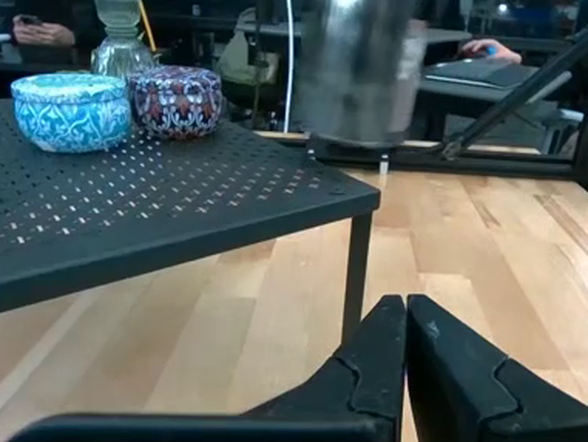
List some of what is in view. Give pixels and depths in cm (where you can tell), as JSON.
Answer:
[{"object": "blue cup", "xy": [74, 107], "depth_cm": 29.8}, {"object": "purple cup", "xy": [176, 101], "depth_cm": 33.4}, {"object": "olive glass holder", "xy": [121, 30]}]

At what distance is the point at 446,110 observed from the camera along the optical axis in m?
1.097

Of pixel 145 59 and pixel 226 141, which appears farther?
pixel 145 59

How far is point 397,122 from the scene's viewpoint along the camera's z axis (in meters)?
0.325

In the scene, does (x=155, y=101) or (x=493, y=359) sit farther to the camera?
(x=155, y=101)

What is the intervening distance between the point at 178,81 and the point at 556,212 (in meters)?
0.495

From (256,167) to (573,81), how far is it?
644 millimetres

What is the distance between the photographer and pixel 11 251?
200mm

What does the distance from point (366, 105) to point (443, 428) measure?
10.44 inches

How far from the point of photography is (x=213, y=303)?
0.411m

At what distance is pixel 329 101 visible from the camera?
0.322m

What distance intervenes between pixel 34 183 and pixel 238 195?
10.3 cm

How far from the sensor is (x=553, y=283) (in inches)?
17.36

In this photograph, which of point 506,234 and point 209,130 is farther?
point 506,234

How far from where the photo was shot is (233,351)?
0.357m

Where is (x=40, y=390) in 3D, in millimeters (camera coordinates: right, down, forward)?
(-155, 105, 326)

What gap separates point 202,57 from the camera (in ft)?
11.244

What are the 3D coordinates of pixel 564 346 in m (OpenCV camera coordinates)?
(0.206, 0.096, 0.357)
